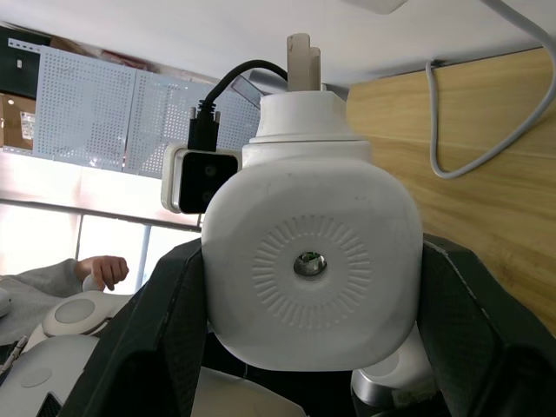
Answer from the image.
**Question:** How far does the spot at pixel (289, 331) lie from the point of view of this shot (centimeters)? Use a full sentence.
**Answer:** The distance between the lens and the spot at pixel (289, 331) is 9.0 cm.

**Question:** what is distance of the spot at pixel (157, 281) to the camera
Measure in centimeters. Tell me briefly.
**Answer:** The depth of the spot at pixel (157, 281) is 7.2 cm.

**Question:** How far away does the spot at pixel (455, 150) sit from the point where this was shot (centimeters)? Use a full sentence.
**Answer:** The range from the camera to the spot at pixel (455, 150) is 39.8 cm.

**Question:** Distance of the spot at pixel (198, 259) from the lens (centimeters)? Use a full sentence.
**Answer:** Along the camera's viewing axis, the spot at pixel (198, 259) is 8.6 cm out.

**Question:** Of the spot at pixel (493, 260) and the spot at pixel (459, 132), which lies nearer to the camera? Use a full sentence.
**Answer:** Between the spot at pixel (493, 260) and the spot at pixel (459, 132), the one that comes first in depth is the spot at pixel (493, 260).

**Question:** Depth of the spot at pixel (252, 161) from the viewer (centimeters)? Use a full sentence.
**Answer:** Along the camera's viewing axis, the spot at pixel (252, 161) is 9.4 cm out.

